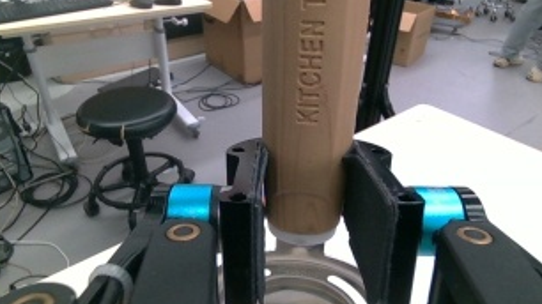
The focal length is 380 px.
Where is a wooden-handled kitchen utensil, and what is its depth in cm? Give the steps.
Position in the image: (316, 82)
Endpoints: (263, 88), (360, 88)
Size in pixels = 360 − 263 = 97 px
Actual size ≈ 2.4 cm
Depth = focal length × actual size ÷ size in pixels = 380 × 2.4 ÷ 97 = 9.4 cm
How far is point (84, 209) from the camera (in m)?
1.422
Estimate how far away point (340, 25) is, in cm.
8.5
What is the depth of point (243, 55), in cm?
221.2
